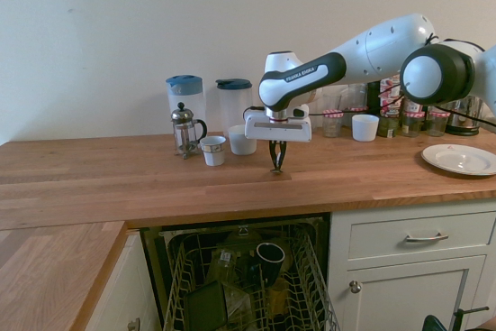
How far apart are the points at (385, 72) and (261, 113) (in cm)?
42.6
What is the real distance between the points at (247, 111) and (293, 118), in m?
0.139
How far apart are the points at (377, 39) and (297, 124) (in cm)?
39.5
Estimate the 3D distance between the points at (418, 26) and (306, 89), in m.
0.261
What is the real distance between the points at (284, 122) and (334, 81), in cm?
29.4
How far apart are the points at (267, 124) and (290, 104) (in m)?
0.184
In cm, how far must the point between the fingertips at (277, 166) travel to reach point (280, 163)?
2.2
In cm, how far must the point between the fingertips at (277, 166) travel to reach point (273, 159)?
3.4
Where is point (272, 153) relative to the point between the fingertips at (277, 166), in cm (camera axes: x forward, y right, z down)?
-3.1, -1.6, -3.8
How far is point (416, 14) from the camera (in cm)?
67.1
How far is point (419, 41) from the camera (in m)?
0.663
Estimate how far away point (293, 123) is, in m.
1.049
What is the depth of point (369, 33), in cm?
72.7
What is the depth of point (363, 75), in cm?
75.8
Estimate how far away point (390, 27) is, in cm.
69.0
